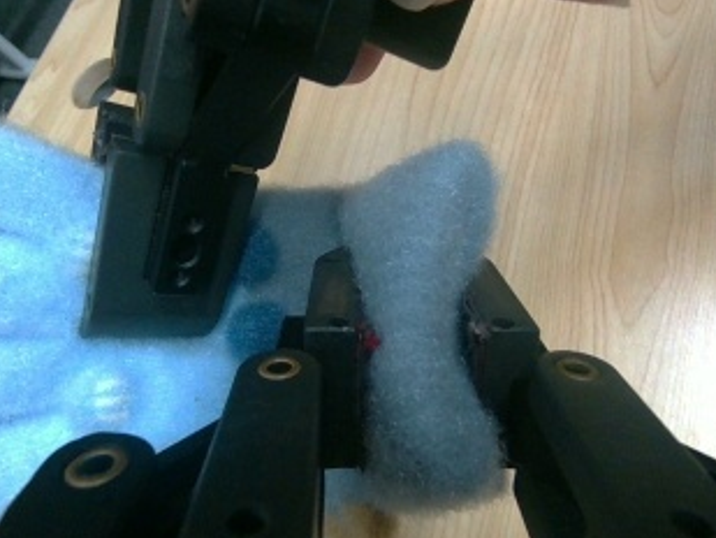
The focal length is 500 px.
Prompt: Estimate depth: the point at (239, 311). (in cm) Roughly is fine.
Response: The point at (239, 311) sits about 10 cm away.

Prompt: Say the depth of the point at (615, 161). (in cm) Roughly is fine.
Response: Depth: 25 cm.

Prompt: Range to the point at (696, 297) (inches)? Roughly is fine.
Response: Maybe 8 in.

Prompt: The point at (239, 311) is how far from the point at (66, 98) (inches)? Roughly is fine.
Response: 16 in or so.

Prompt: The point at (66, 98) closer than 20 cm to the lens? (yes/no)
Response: No

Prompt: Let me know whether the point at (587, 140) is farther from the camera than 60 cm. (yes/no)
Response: No

